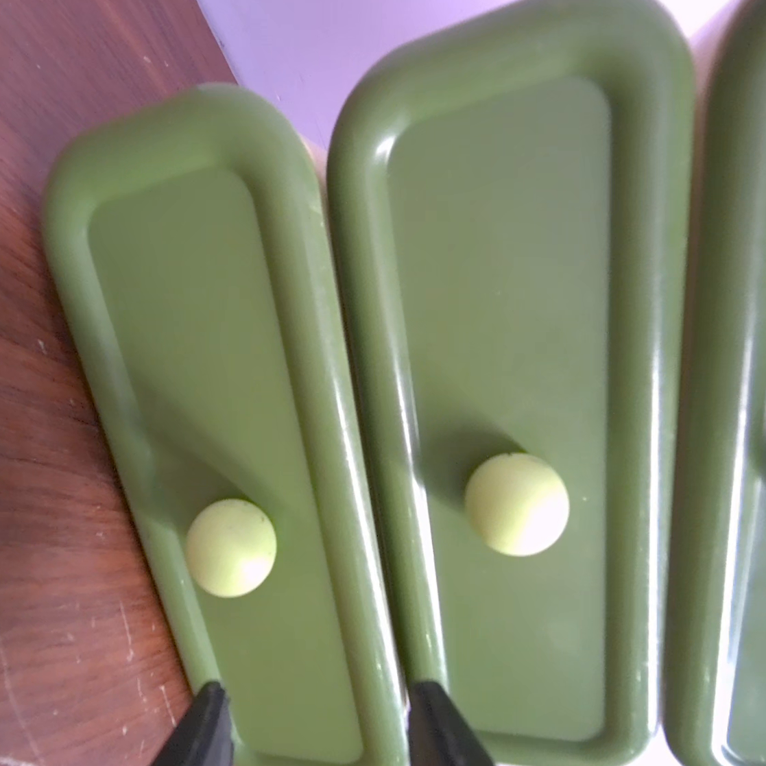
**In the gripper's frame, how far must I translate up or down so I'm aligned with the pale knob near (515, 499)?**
up: 2.4cm

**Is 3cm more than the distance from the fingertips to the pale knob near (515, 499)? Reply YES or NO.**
NO

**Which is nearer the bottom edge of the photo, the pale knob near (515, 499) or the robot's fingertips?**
the robot's fingertips

